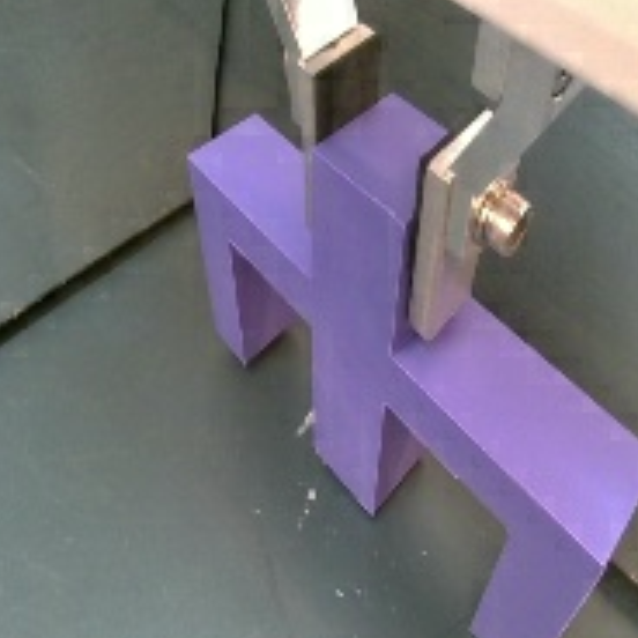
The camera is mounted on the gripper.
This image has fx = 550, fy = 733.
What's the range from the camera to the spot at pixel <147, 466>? 213 mm
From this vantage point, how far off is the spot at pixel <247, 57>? 296 mm
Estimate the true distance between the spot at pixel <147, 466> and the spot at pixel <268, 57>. 168 mm
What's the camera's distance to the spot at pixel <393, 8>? 244 mm
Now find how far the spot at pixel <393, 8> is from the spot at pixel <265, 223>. 110 mm
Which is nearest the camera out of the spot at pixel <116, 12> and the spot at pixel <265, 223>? The spot at pixel <265, 223>
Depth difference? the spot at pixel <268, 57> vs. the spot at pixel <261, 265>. 92 mm
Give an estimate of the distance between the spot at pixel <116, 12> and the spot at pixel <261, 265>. 150 mm
